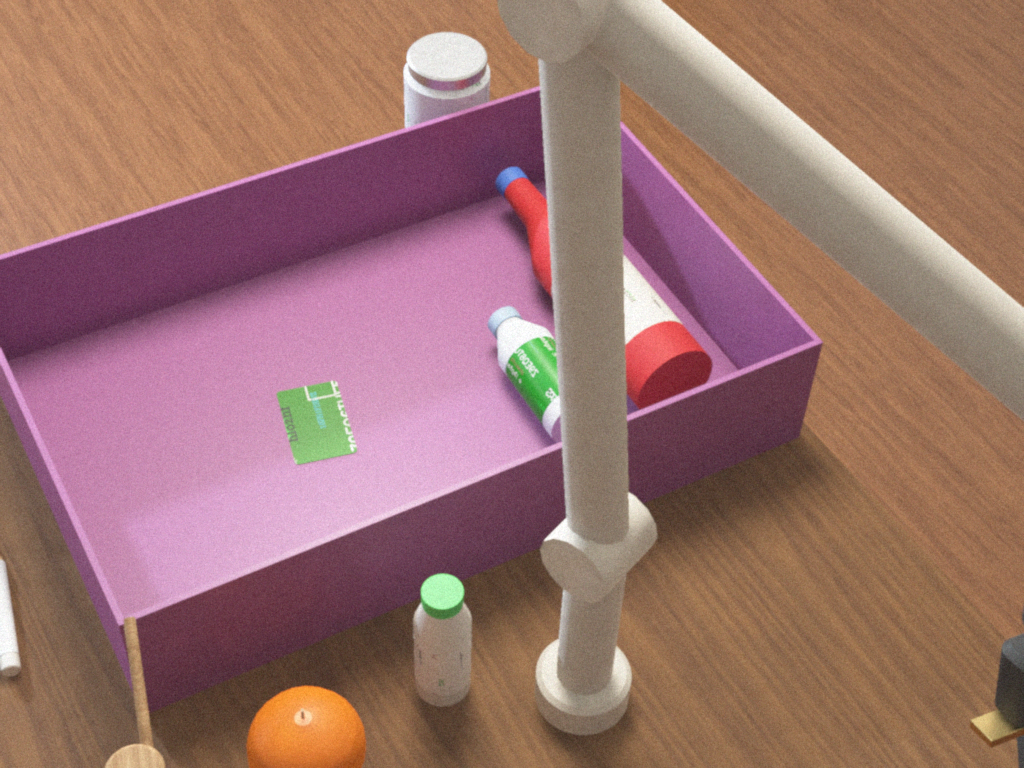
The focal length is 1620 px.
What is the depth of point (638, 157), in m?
1.494
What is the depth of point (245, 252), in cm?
149.5
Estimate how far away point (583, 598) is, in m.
1.085
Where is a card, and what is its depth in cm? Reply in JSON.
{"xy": [316, 422], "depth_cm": 140.4}
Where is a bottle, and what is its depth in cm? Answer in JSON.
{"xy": [529, 365], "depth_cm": 139.3}
